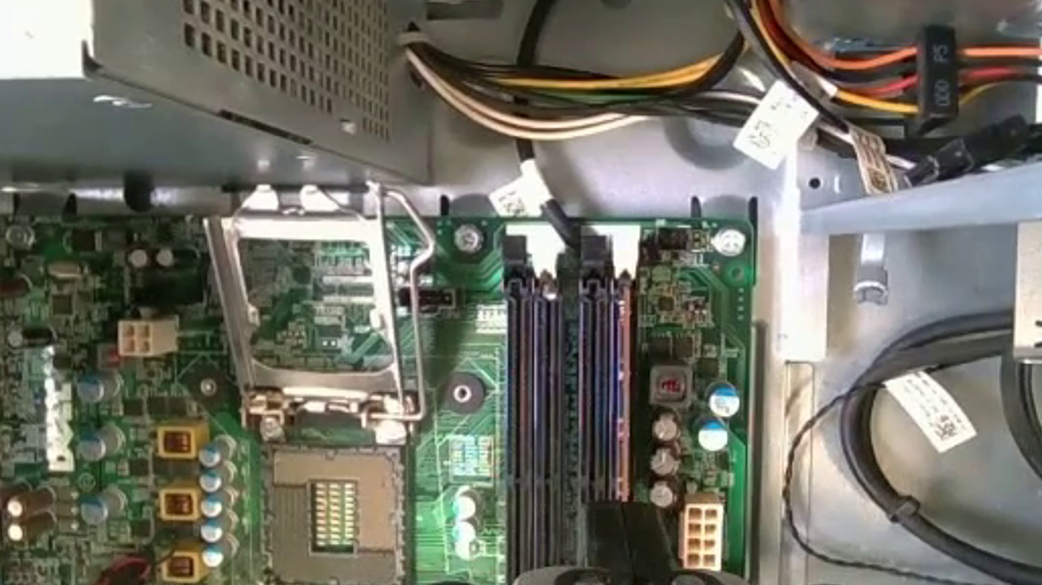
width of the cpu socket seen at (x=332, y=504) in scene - 0.039 m
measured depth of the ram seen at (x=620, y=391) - 0.218 m
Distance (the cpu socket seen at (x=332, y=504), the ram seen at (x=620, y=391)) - 0.091 m
